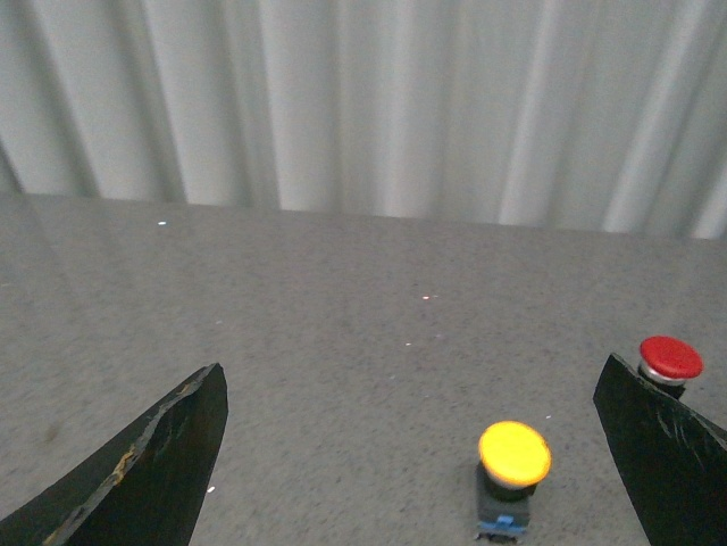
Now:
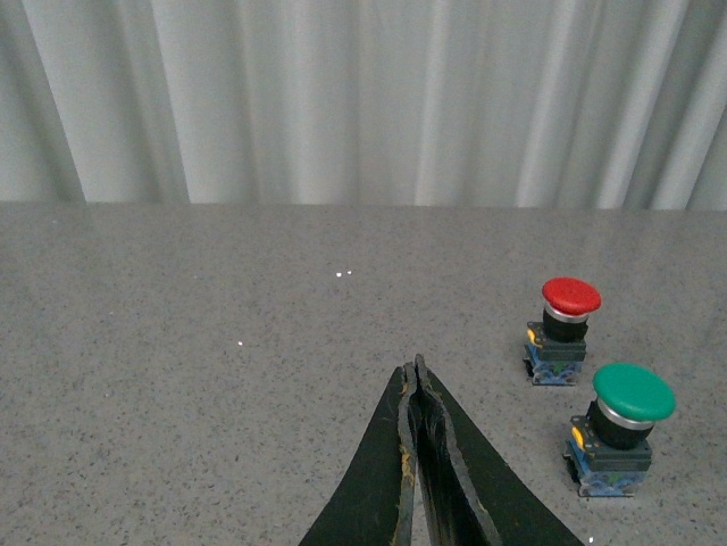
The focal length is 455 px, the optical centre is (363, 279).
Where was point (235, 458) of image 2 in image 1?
[337, 481]
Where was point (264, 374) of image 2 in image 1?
[359, 398]
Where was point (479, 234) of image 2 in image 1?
[565, 261]
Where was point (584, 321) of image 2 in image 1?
[681, 384]
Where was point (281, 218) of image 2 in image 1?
[367, 231]
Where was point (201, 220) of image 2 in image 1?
[292, 228]
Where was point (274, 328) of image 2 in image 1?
[366, 350]
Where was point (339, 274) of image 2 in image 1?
[425, 297]
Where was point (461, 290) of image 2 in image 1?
[546, 324]
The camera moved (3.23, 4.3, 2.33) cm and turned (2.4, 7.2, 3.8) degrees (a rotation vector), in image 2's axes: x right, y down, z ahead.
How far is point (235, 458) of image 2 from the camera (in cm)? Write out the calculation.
Same point in image 1: (337, 481)
Lens distortion: small
With the camera's turn undone = (337, 481) rotated by (-2.4, -7.2, -3.8) degrees = (293, 510)
Disparity in x = 293 - 235 = 58 px
Pixels from centre = 293 - 363 = -70 px
Depth = (focal length · move right - pixels from centre · move ahead) / disparity = (455 · 3.23 - (-70) · 2.33) / 58 = (1469.65 - (-163.1)) / 58 = 1632.75 / 58 = 28.2 cm
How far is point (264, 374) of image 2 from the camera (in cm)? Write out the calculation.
Same point in image 1: (359, 398)
Lens distortion: small
With the camera's turn undone = (359, 398) rotated by (-2.4, -7.2, -3.8) degrees = (310, 422)
Disparity in y = 422 - 374 = 48 px
Pixels from centre = 422 - 279 = 143 px
Depth = (focal length · move down - pixels from centre · move ahead) / disparity = (455 · 4.3 - 143 · 2.33) / 48 = (1956.5 - 333.19) / 48 = 1623.31 / 48 = 33.8 cm
